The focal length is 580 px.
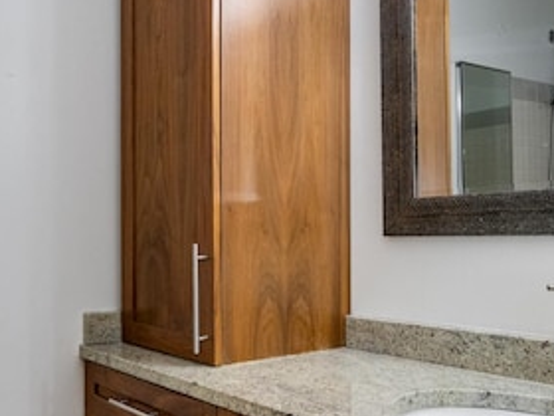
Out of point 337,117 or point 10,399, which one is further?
point 337,117

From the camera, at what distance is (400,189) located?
1552 millimetres

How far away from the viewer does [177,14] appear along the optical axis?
4.80 ft

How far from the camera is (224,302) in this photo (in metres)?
1.33

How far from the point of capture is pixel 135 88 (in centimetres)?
161

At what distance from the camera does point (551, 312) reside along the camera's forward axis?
4.26 feet

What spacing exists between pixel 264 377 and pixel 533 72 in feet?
2.86

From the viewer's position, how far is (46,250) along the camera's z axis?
1.49 meters

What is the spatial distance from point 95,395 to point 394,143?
1036 millimetres

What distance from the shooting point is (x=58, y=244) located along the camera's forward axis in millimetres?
1519

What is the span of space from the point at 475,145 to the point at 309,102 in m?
0.41

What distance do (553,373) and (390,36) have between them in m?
0.88

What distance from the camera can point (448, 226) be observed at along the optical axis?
1.46m

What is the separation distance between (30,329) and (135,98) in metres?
0.70

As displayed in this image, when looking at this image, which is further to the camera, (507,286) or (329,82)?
(329,82)

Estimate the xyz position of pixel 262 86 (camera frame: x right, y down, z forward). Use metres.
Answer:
(-0.05, -0.29, 1.44)

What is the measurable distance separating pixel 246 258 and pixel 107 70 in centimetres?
73

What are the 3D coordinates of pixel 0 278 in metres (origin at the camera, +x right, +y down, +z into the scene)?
(-0.72, 0.18, 1.40)

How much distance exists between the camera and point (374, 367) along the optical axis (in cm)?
136

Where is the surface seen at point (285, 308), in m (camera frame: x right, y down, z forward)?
(0.01, 0.25, 1.47)
